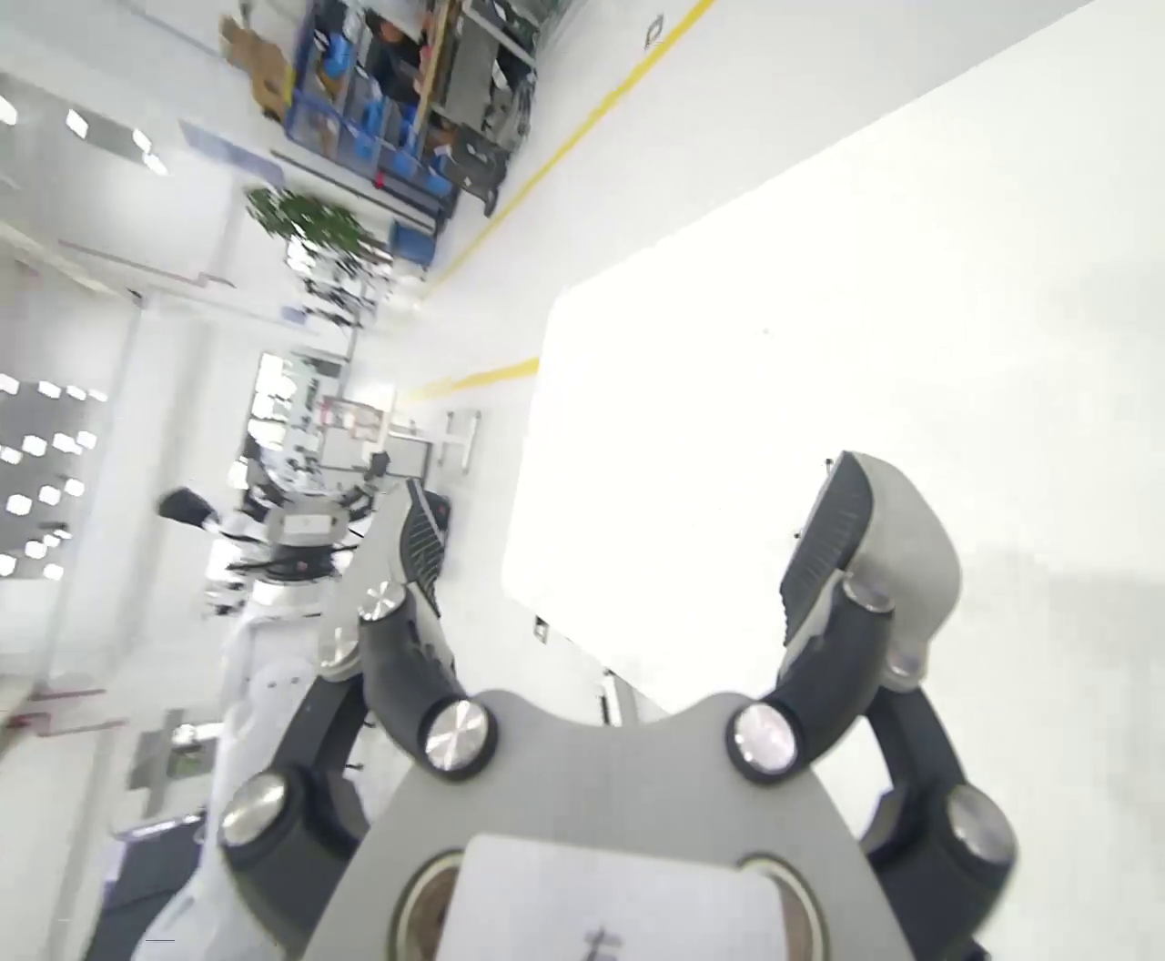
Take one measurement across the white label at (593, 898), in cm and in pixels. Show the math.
Actual size ≈ 3.5 cm
Edge pixels: (453, 898), (779, 898)
Apparent size = 779 - 453 = 326 px
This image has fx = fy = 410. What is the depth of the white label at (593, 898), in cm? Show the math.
Depth = focal length * actual size / apparent size = 410 * 3.5 / 326 = 4.4 cm
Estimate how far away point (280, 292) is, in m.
5.624
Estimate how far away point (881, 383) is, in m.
0.326
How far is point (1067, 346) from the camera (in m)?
0.248
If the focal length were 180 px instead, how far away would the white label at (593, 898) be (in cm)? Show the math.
Depth = focal length * actual size / apparent size = 180 * 3.5 / 326 = 1.9 cm
